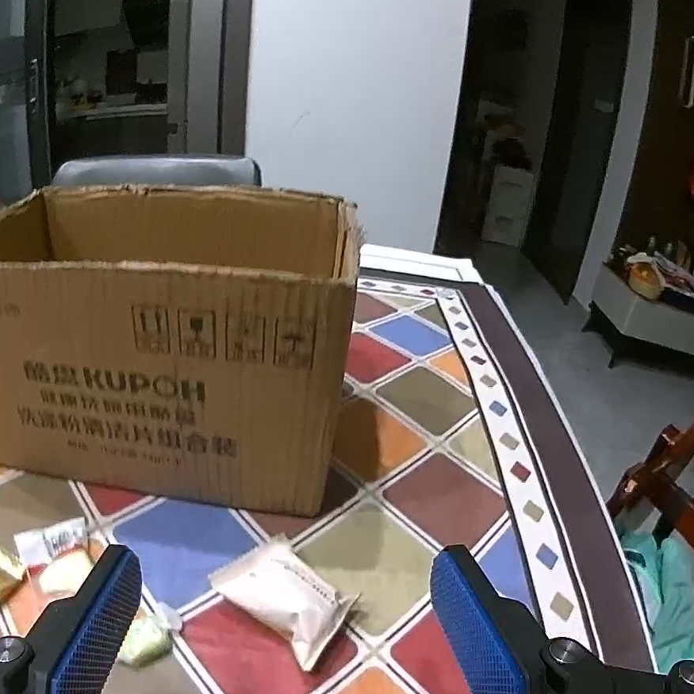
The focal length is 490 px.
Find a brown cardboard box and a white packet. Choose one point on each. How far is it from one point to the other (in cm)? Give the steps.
Brown cardboard box: pixel (157, 341), depth ≈ 21.3 cm
White packet: pixel (271, 584), depth ≈ 22.0 cm
Offset across the image ≈ 12.3 cm
Depth offset = 22.0 − 21.3 = 0.7 cm
Distance = √(offset across the image² + depth offset²) = √(12.3² + 0.7²) = 12.3 cm
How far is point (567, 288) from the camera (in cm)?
244.8
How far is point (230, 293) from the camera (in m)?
0.194
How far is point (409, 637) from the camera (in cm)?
22.6
